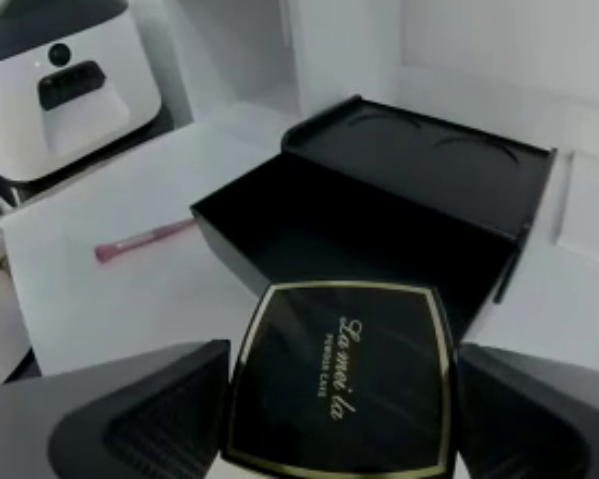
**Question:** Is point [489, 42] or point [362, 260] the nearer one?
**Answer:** point [362, 260]

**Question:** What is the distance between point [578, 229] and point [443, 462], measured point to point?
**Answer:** about 30.4 cm

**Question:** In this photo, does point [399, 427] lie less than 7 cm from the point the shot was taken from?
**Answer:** nope

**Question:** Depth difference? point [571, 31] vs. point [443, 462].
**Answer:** about 18.7 cm

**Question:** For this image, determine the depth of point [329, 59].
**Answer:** about 34.2 cm

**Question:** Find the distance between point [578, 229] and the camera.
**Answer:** about 26.3 cm

